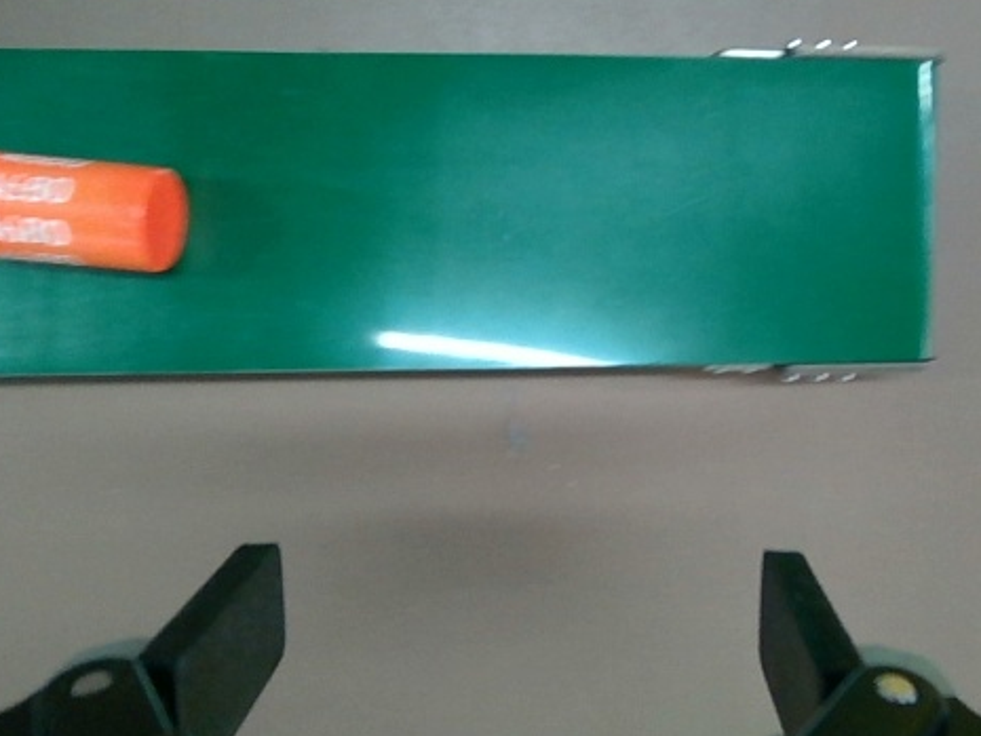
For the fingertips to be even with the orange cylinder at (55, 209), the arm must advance 17 centimeters.
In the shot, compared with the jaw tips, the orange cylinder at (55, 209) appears higher.
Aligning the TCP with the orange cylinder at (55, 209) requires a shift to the left.
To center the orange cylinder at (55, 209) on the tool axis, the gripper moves 20 centimeters left and 7 centimeters up.
